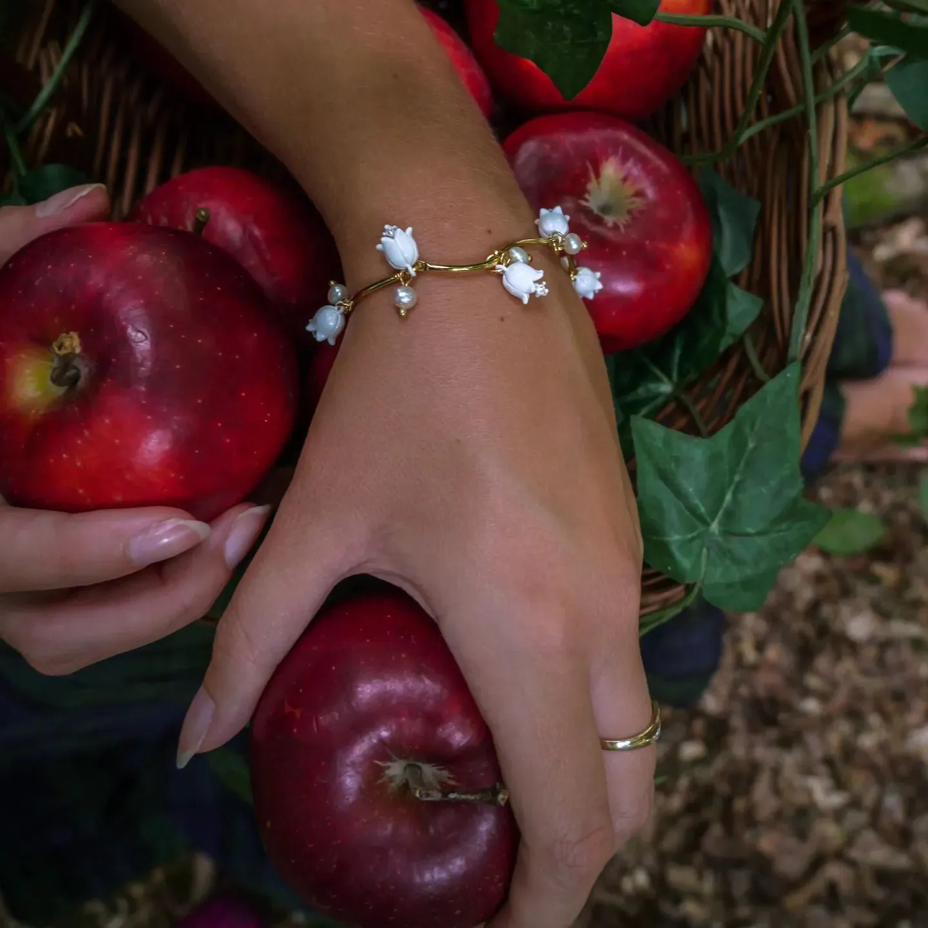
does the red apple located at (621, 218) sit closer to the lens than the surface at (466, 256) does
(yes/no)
No
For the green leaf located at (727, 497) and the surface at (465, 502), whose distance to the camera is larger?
Probably the green leaf located at (727, 497).
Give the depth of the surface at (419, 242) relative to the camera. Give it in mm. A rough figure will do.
It's about 303 mm away.
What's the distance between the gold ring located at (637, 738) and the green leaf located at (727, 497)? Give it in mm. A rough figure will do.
76 mm
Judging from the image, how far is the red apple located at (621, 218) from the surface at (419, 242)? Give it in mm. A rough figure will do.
It comes to 92 mm.
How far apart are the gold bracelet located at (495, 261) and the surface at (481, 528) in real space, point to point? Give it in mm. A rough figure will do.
Somewhere around 65 mm.
